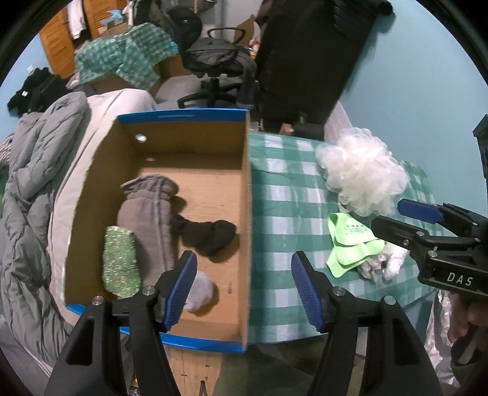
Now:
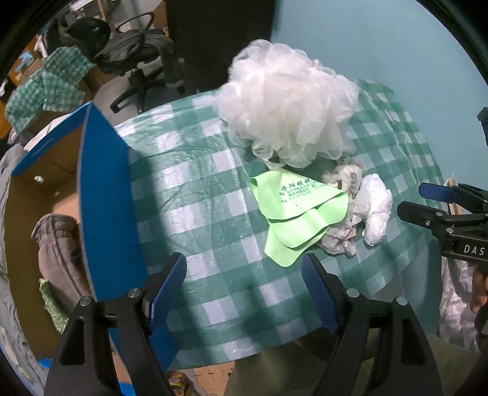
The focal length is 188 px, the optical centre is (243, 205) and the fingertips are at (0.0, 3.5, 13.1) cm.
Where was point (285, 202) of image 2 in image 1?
[347, 235]
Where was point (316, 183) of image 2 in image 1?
[367, 228]
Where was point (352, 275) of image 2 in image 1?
[369, 297]
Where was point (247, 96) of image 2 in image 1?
[350, 162]
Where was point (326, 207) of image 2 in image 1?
[371, 244]
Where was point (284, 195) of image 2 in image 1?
[347, 230]
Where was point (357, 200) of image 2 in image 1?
[387, 245]
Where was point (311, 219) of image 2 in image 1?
[360, 249]
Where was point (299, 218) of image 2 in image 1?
[354, 247]
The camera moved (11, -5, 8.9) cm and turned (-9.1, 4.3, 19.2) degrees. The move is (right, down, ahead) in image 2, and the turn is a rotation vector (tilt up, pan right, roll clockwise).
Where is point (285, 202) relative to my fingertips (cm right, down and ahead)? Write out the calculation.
In image 1: (347, 235)
Lens distortion: too large to triangulate
Depth ~ 20.7 cm
Right of the camera ~ 4.8 cm
Down from the camera ~ -0.3 cm
From the fingertips = (right, down, depth) - fingertips = (4.8, -0.3, 20.7) - (0.0, 3.5, 13.1) = (4.8, -3.8, 7.6) cm
Between the fingers? no
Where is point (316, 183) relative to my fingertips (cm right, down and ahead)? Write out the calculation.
In image 1: (367, 228)
Lens distortion: too large to triangulate
Depth ~ 20.3 cm
Right of the camera ~ 8.5 cm
Down from the camera ~ -2.6 cm
From the fingertips = (right, down, depth) - fingertips = (8.5, -2.6, 20.3) - (0.0, 3.5, 13.1) = (8.5, -6.1, 7.2) cm
Between the fingers? no
